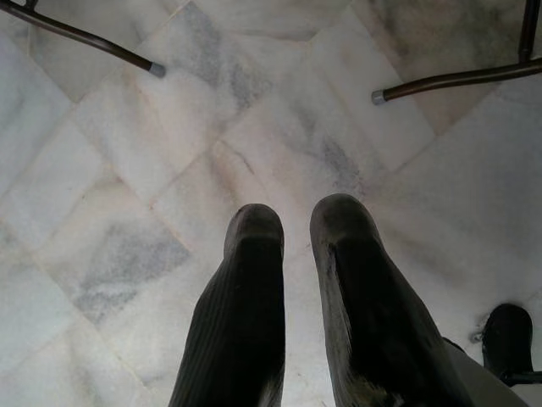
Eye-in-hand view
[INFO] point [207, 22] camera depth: 73.4 cm
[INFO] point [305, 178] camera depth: 68.1 cm
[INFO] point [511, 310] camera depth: 61.2 cm
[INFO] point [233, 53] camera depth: 72.0 cm
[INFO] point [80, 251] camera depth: 73.0 cm
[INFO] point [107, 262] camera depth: 72.0 cm
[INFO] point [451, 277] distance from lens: 63.5 cm
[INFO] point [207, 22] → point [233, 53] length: 9.2 cm
